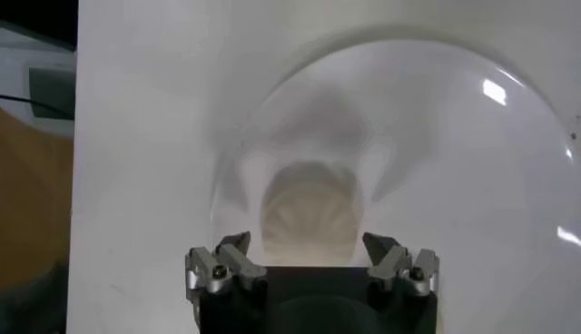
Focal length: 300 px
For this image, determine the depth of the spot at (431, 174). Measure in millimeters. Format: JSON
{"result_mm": 261}

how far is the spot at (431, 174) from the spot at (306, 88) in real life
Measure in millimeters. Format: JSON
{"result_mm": 133}

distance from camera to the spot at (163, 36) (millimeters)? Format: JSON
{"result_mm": 256}

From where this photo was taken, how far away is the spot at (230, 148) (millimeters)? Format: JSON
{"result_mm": 262}

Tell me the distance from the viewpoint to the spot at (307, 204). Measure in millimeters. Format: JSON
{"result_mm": 255}

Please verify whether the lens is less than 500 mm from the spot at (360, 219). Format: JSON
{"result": true}

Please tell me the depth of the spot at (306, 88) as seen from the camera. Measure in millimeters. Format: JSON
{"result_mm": 237}

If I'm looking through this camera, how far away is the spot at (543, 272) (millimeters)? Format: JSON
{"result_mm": 259}

